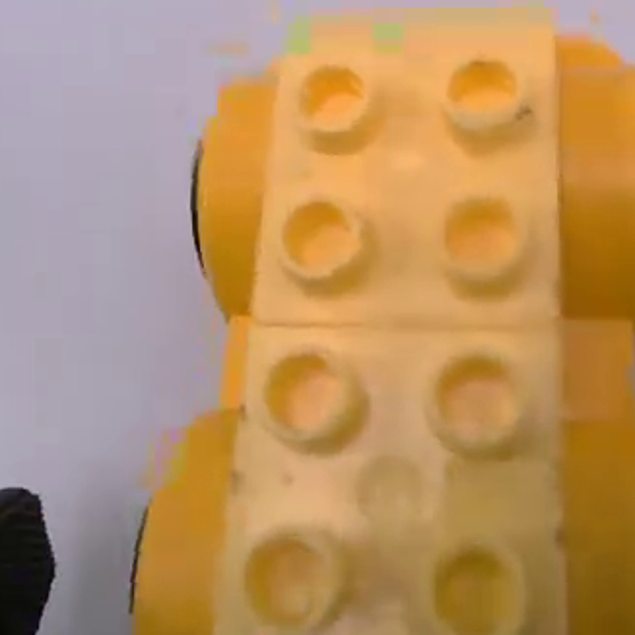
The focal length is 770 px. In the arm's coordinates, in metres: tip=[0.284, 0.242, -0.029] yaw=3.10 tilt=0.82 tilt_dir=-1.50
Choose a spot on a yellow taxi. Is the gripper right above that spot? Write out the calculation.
Yellow taxi: at (404, 358)
Spot straight below the gripper: (411, 528)
Offset right in the picture ~ 0.002 m
Offset up in the picture ~ 0.015 m
Picture right, in the arm's axes = (cos(yaw), sin(yaw)) = (cos(3.10), sin(3.10)) = (-0.999, 0.042)
Picture up, in the arm's axes = (-sin(yaw), cos(yaw)) = (-0.042, -0.999)
Move = offset right * picture right + offset up * picture up = 0.002 * (-0.999, 0.042) + 0.015 * (-0.042, -0.999) = (-0.003, -0.015) m
Target = tip + move = (0.284, 0.242) + (-0.003, -0.015) = (0.281, 0.227) m
Distance to move = sqrt((-0.003)**2 + (-0.015)**2) = 0.015 m
Lined up (within 0.02 m)? 0.015 < 0.02, so yes
